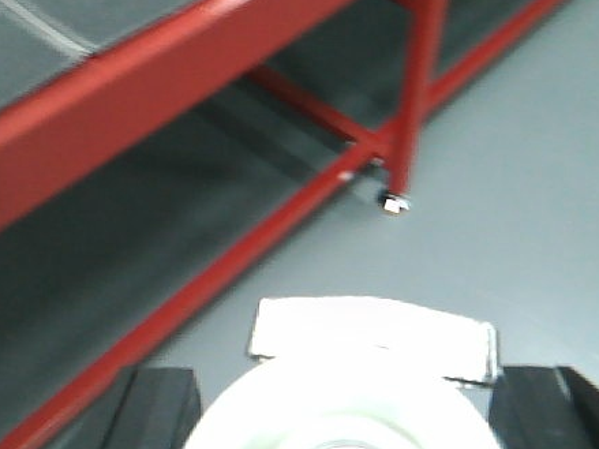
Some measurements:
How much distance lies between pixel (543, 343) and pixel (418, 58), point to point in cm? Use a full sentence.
The distance from pixel (543, 343) to pixel (418, 58) is 62 centimeters.
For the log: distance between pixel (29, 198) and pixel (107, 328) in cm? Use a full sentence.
The actual distance between pixel (29, 198) and pixel (107, 328) is close to 71 centimeters.
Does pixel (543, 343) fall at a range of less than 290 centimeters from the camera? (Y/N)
Y
